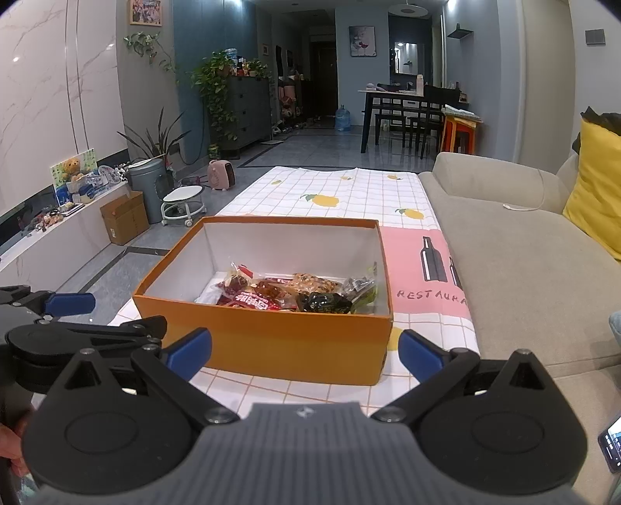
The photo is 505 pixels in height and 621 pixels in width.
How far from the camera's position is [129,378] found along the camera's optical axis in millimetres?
75

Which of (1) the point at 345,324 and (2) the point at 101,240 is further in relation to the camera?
(2) the point at 101,240

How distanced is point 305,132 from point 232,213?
13.964 ft

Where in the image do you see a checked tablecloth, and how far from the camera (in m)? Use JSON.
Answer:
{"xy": [330, 187], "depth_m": 0.901}

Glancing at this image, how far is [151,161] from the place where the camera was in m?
1.618

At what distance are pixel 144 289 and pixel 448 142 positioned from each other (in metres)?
2.832

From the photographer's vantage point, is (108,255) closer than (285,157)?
Yes

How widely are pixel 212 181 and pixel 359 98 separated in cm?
352.9

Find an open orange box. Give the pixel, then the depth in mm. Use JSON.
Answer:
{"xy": [280, 346], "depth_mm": 298}

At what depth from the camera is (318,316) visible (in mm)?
267

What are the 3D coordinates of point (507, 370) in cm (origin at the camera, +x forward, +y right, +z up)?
(6.7, 6.0, -3.2)

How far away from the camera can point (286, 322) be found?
27.7cm

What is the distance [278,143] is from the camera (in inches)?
148.06

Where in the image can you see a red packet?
(248,301)

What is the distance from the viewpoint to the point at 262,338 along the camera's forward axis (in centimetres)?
29.5

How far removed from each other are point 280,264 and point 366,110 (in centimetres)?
314.2

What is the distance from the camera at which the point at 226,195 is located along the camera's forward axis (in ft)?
6.753

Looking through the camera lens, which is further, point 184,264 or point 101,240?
point 101,240

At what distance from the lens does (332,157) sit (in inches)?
118.22

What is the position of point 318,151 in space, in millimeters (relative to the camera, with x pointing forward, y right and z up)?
(3243, 146, 1295)

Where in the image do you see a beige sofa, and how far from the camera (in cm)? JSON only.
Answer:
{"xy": [524, 241], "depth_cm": 58.6}
